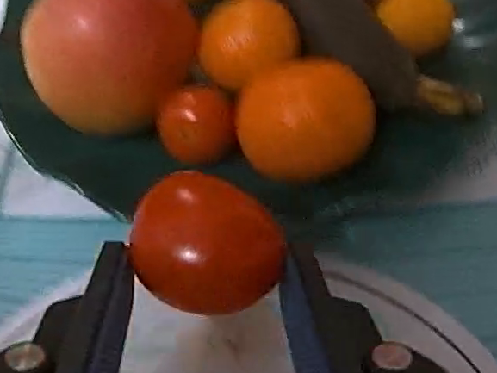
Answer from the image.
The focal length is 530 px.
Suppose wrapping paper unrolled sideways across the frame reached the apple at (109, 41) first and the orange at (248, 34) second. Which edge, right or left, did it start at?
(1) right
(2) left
(2) left
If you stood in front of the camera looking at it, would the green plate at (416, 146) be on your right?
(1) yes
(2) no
(2) no
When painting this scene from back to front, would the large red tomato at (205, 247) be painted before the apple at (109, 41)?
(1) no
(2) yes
(1) no
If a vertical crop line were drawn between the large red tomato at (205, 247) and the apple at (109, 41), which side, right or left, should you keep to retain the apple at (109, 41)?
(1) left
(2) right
(1) left
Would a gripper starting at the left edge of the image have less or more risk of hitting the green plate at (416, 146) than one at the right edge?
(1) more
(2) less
(2) less
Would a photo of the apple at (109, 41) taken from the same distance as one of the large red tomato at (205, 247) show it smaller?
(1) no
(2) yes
(1) no
